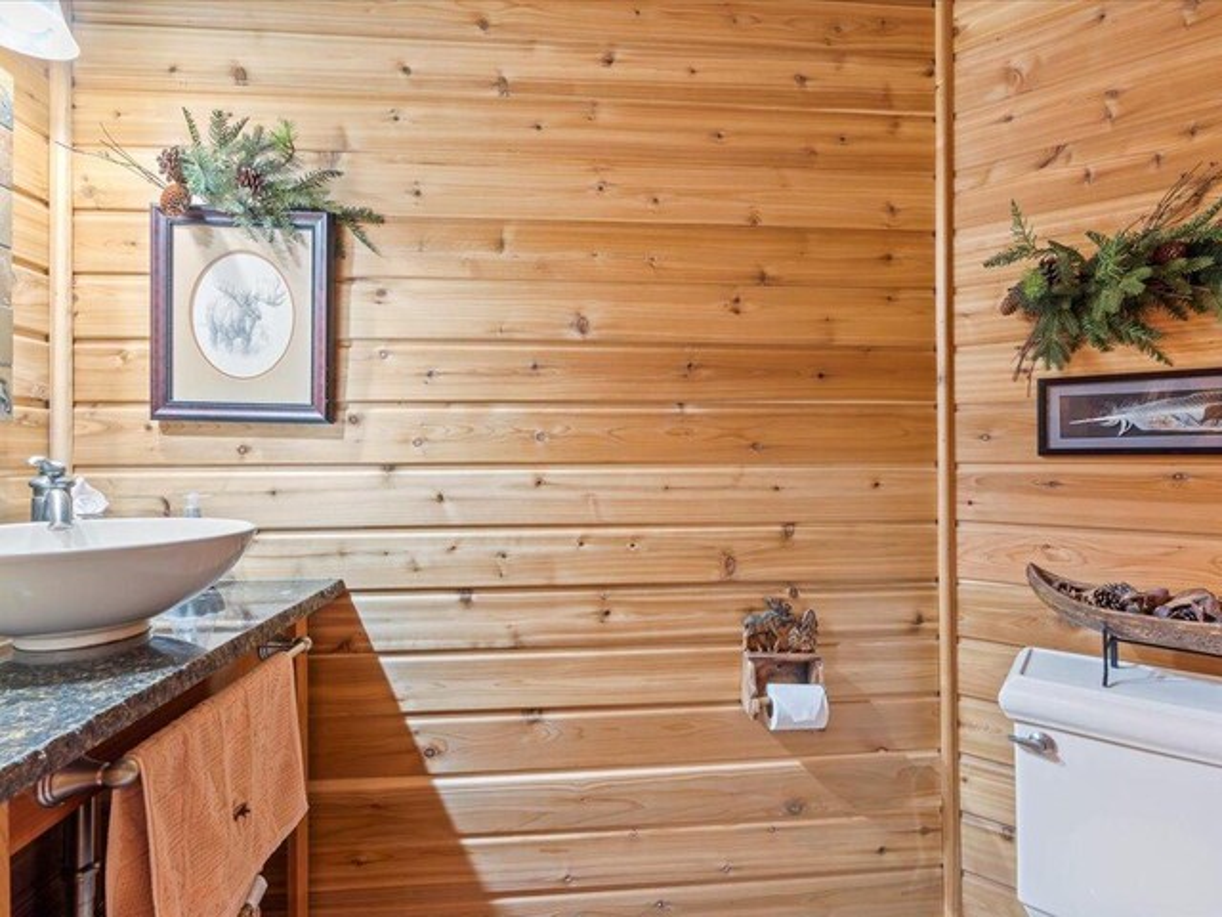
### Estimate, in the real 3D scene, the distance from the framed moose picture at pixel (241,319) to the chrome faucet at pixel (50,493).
Approximately 53 centimetres

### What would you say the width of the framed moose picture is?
Approximately 39 centimetres

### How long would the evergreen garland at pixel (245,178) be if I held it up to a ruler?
Approximately 63 centimetres

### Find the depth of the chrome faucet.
Approximately 139 centimetres

